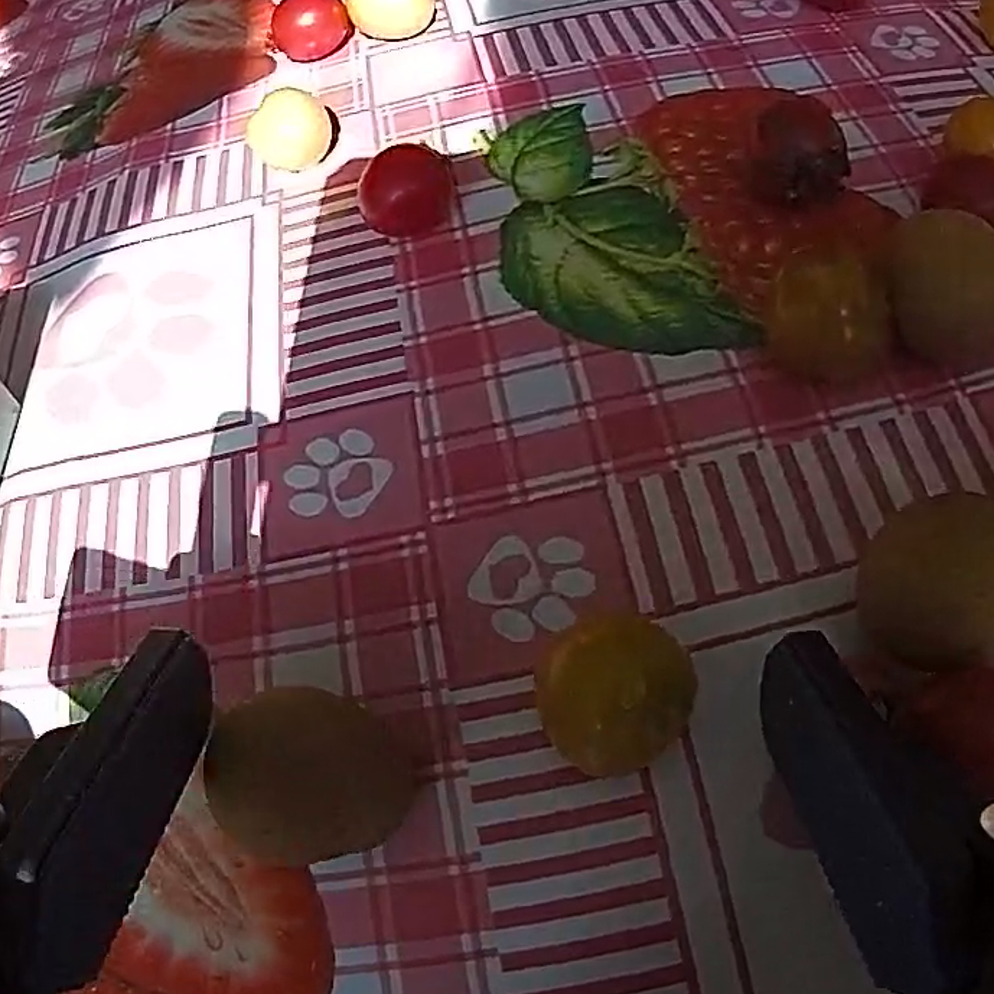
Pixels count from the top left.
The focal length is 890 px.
Query: Teleop here, how wide is the yellow tomato @ x=613, y=693 so I can set the jaws?
Result: 2.1 centimeters.
Query: Give me the depth of the brown kiwi-like fruit @ x=308, y=776.
Result: 10.7 centimeters.
Query: Please determine how far apart the red tomato @ x=978, y=726 and the yellow tomato @ x=613, y=693 are.
Result: 4.8 centimeters.
Query: What depth would a depth sensor at the camera report for the yellow tomato @ x=613, y=693?
Result: 10.9 centimeters.
